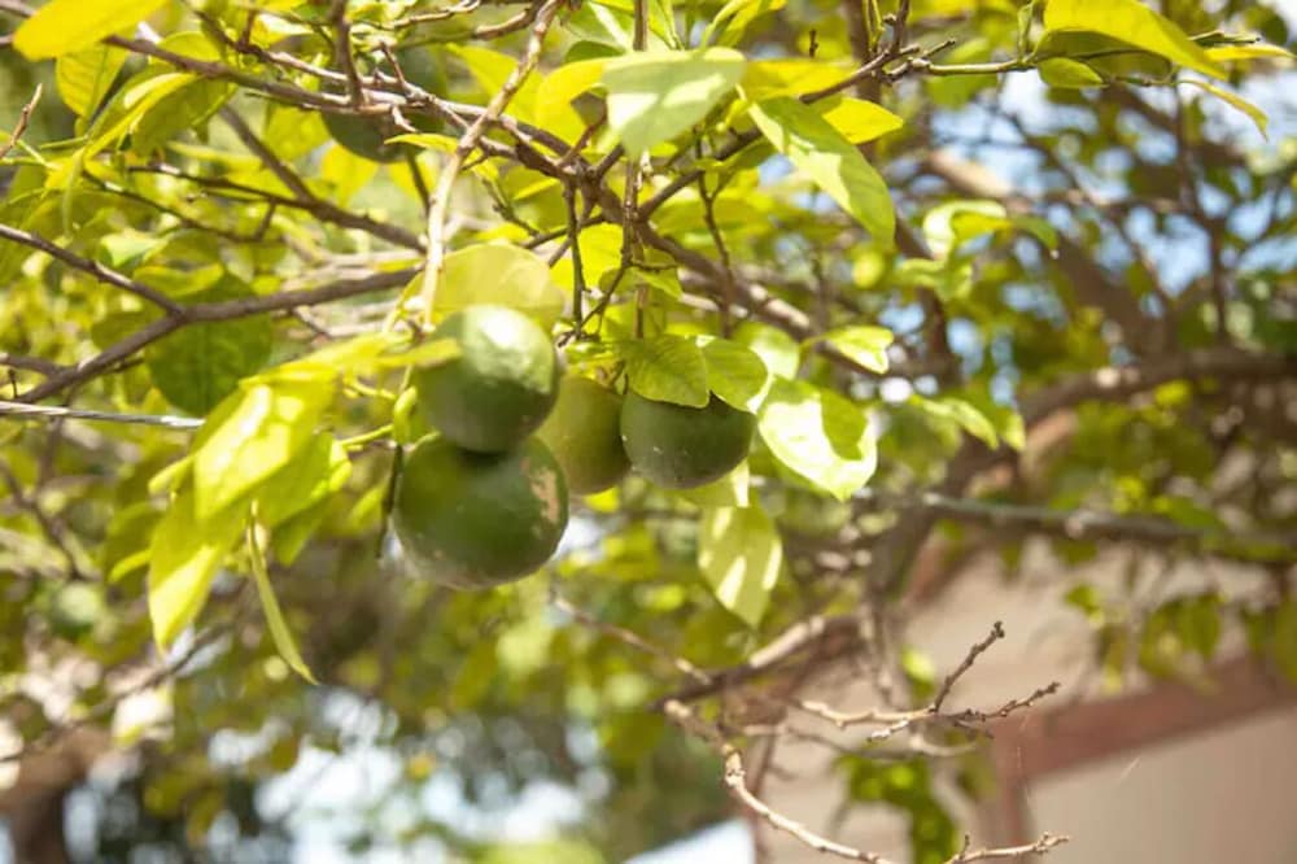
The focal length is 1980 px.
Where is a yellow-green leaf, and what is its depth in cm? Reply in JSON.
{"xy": [275, 611], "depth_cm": 69.2}
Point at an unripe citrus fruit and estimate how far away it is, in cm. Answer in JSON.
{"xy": [479, 511], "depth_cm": 71.4}
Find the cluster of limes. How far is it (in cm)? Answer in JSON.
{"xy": [532, 450], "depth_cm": 73.3}
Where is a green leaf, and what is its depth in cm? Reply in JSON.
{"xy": [187, 562], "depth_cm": 67.8}
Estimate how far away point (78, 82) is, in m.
0.912
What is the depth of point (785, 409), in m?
0.901
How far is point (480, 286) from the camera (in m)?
0.735
